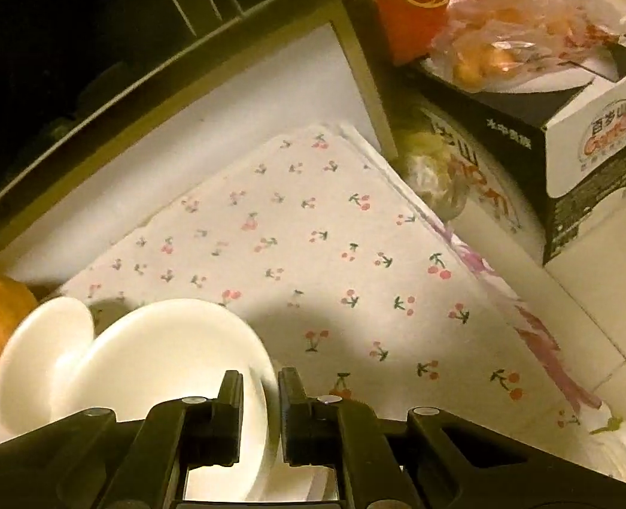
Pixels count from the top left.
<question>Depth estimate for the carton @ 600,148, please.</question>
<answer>Approximately 43.4 centimetres.</answer>
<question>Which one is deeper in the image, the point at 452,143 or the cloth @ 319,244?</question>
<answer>The point at 452,143.</answer>
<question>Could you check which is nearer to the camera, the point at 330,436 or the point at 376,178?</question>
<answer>The point at 330,436.</answer>
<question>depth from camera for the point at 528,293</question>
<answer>Approximately 54.4 centimetres.</answer>
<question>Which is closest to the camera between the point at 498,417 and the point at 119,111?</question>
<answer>The point at 498,417.</answer>
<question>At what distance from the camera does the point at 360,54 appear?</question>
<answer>Approximately 39.1 centimetres.</answer>
